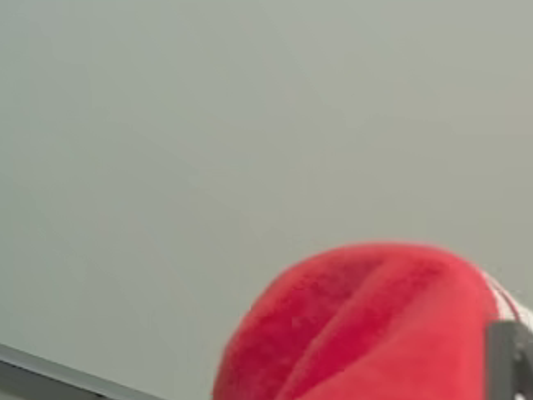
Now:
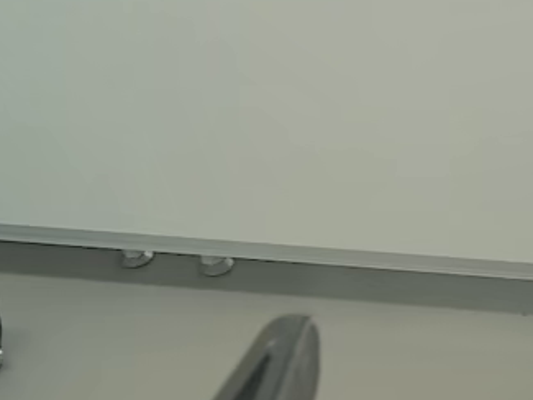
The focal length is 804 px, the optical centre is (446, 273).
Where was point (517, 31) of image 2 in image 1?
out of view
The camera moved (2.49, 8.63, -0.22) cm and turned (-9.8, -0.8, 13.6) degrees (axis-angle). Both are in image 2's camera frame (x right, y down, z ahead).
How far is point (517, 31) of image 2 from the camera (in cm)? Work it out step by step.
Match in image 1: out of view, so can't triangulate
Estimated depth ≈ 65.6 cm
